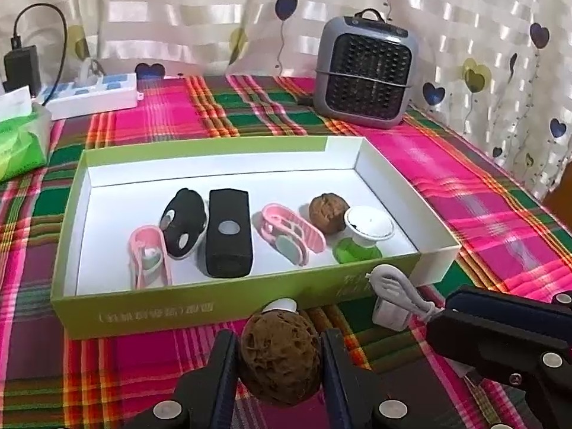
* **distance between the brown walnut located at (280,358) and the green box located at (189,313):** 88 mm
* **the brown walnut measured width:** 24 mm
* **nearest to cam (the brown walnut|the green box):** The brown walnut
